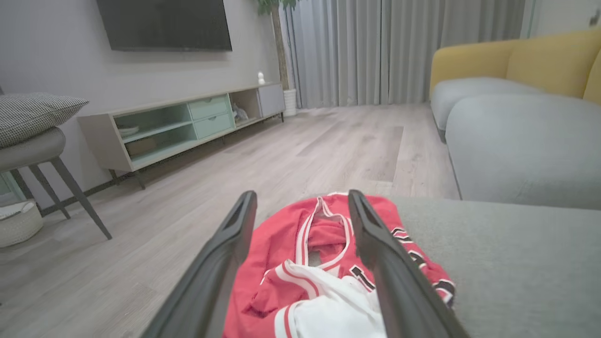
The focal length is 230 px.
The straight-line distance between the low TV cabinet @ column 188, row 122 and the garment @ column 324, row 243 is 1.82 metres.
The point at column 181, row 41 sits 1.88 metres from the camera.
A string stretched from the point at column 181, row 41 to the point at column 75, row 157 would measure 1.20 metres.
Measured from the camera, the low TV cabinet @ column 188, row 122 is 1.77 metres away.
Measured point to point, the point at column 277, row 250 and the point at column 248, row 80 are 2.94 metres apart.
From the viewpoint of this photo, the garment @ column 324, row 243 is 0.28 metres away.
Of the point at column 248, row 80 and the point at column 272, row 176, the one with the larger depth is the point at column 248, row 80.
The distance separating the point at column 284, row 19 and the point at column 272, row 176 is roughly 3.16 metres.
